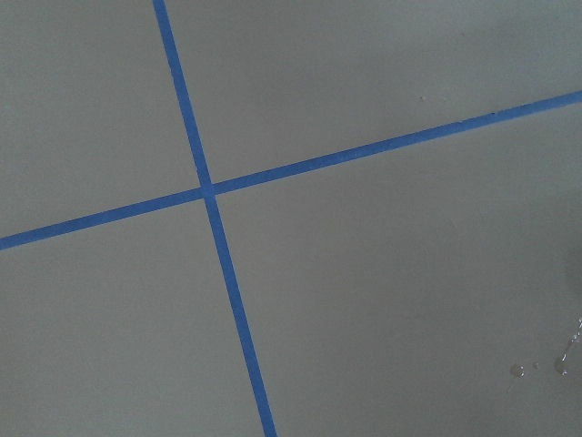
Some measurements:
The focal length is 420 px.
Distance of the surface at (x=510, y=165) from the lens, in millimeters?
About 383 millimeters.

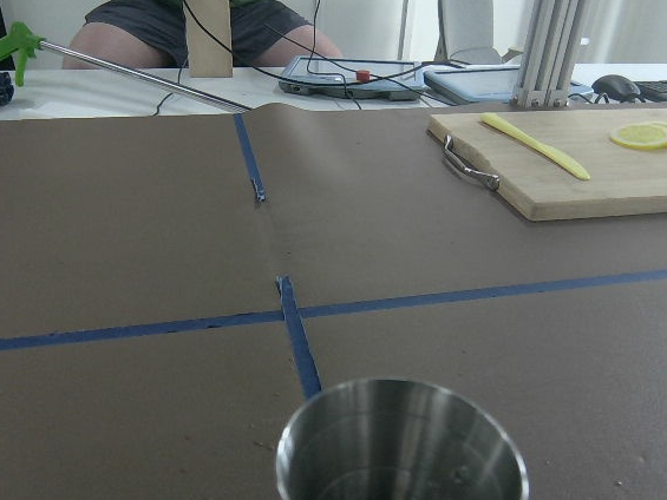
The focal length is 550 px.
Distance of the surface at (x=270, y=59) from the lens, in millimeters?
About 1446 millimeters.

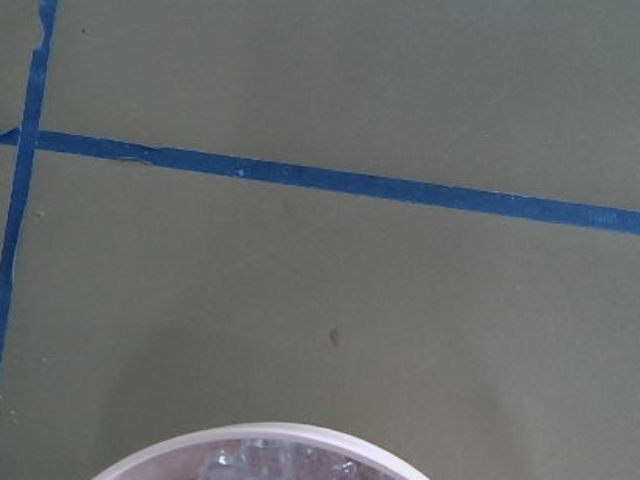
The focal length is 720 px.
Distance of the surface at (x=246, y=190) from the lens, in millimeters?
About 346 millimeters.

